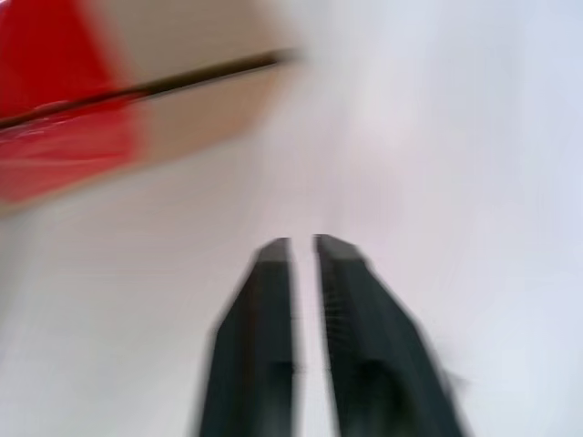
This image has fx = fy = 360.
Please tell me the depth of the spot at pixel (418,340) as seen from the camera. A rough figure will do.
Roughly 7 centimetres
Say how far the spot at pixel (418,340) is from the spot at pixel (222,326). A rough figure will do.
Roughly 4 centimetres
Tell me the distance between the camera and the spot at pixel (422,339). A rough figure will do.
Roughly 7 centimetres
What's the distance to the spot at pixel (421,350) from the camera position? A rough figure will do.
Roughly 6 centimetres
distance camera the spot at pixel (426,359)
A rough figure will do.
Roughly 6 centimetres
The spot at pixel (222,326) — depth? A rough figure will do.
Roughly 7 centimetres
